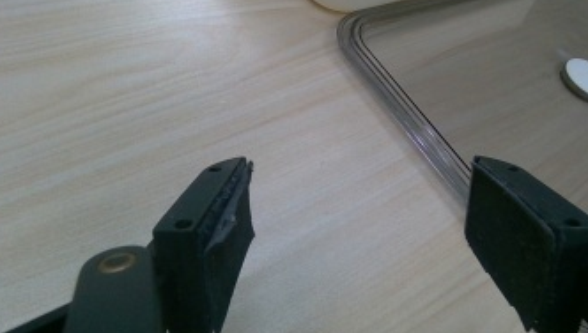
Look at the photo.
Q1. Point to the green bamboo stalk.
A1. No green bamboo stalk in view.

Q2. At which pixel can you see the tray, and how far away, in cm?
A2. (x=408, y=114), 20.2 cm

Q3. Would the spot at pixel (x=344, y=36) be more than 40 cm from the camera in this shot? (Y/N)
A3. N.

